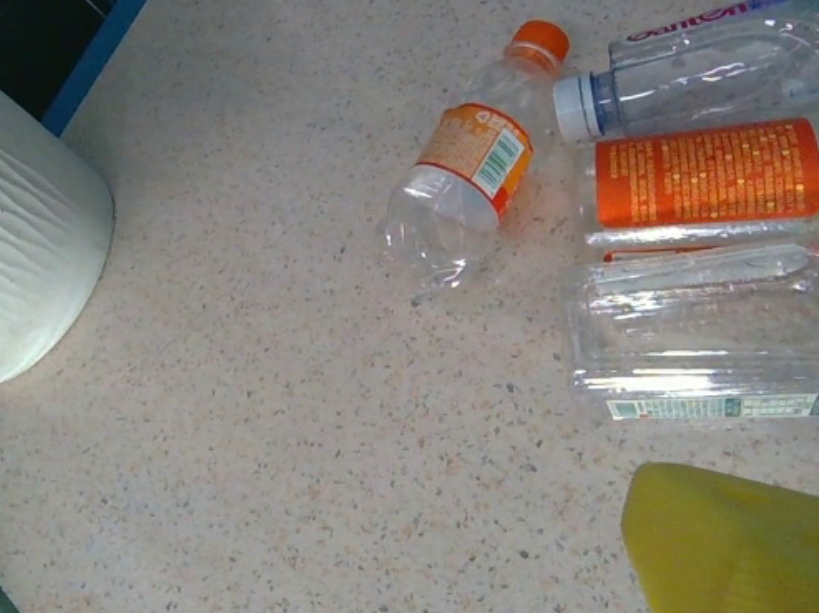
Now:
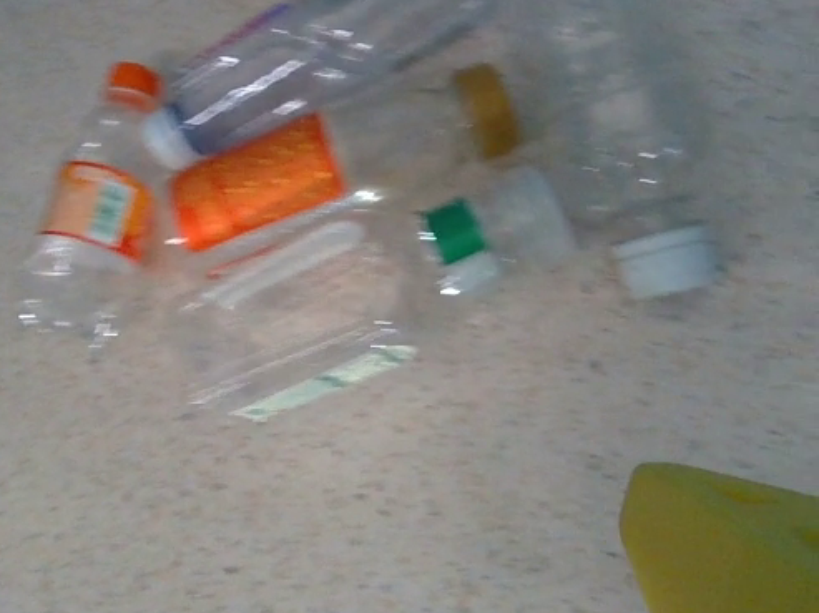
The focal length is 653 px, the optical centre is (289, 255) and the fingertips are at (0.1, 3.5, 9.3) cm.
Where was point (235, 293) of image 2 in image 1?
[634, 283]
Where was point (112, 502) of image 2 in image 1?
[402, 442]
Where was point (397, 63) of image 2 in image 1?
out of view
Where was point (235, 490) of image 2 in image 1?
[550, 479]
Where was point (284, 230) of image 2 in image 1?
[721, 233]
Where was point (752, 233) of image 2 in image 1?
out of view
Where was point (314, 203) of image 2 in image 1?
[775, 215]
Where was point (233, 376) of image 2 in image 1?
[605, 368]
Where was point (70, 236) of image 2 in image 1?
[459, 176]
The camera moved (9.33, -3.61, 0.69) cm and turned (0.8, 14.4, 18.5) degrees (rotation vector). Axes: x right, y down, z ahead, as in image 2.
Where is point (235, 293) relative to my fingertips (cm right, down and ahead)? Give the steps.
Same point in image 1: (634, 283)
Lens distortion: small
With the camera's turn undone = (634, 283) rotated by (-0.8, -14.4, -18.5) degrees = (441, 213)
Parallax in x = 441 - 235 = 206 px
Pixels from centre = 441 - 289 = 152 px
Depth = (focal length * move right - pixels from centre * move ahead) / parallax = (653 * 9.33 - 152 * 0.69) / 206 = (6092.49 - 104.88) / 206 = 5987.61 / 206 = 29.1 cm
Right of the camera = (x - centre x) * depth / focal length = (235 - 289) * 29.1 / 653 = -2.4 cm
Down from the camera = (y - centre y) * depth / focal length = (293 - 255) * 29.1 / 653 = 1.7 cm
Offset = (right, down, depth) - fingertips = (-2.4, 1.7, 29.1) - (0.1, 3.5, 9.3) = (-2.5, -1.8, 19.8) cm
Between the fingers? no
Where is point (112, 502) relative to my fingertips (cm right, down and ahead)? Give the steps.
Same point in image 1: (402, 442)
Lens distortion: small
With the camera's turn undone = (402, 442) rotated by (-0.8, -14.4, -18.5) degrees = (293, 429)
Parallax in x = 293 - 112 = 181 px
Pixels from centre = 293 - 289 = 4 px
Depth = (focal length * move right - pixels from centre * move ahead) / parallax = (653 * 9.33 - 4 * 0.69) / 181 = (6092.49 - 2.76) / 181 = 6089.73 / 181 = 33.6 cm
Right of the camera = (x - centre x) * depth / focal length = (112 - 289) * 33.6 / 653 = -9.1 cm
Down from the camera = (y - centre y) * depth / focal length = (502 - 255) * 33.6 / 653 = 12.7 cm
Offset = (right, down, depth) - fingertips = (-9.1, 12.7, 33.6) - (0.1, 3.5, 9.3) = (-9.2, 9.2, 24.3) cm
Between the fingers? no
